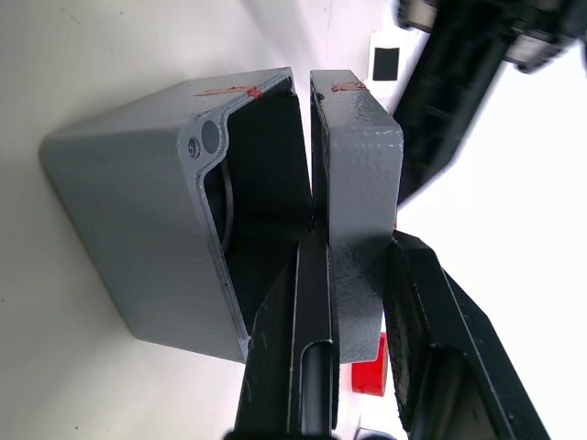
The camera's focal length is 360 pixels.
I'm checking: the grey box seen at (138, 238) further than 45 mm from the camera? True or false? Answer: True
Judging from the image, how far is the spot at pixel (198, 265) from the grey box seen at (138, 238) (mm)? Answer: 16
Please tell me the depth of the spot at pixel (196, 126) as seen from the camera. [mm] Answer: 77
Assess if the spot at pixel (237, 16) is at a larger distance from the camera than the lid seen at (358, 175). True or false? Answer: True
Of the spot at pixel (454, 88) and the spot at pixel (160, 188), is the latter farther from the camera? True or false? Answer: False
what is distance of the spot at pixel (198, 265) to the camera
[mm] Answer: 88
i need the depth for the spot at pixel (370, 112)
[mm] Answer: 87
